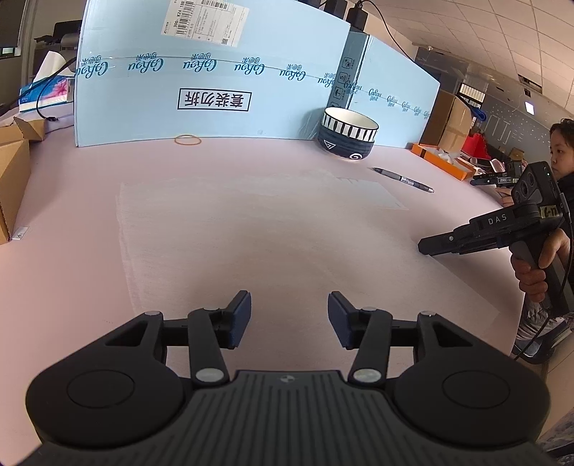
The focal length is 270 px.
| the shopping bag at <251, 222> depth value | 26 cm |
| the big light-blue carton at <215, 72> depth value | 37 cm |
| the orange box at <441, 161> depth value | 74 cm |
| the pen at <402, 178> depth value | 49 cm |
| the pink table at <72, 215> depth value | 20 cm |
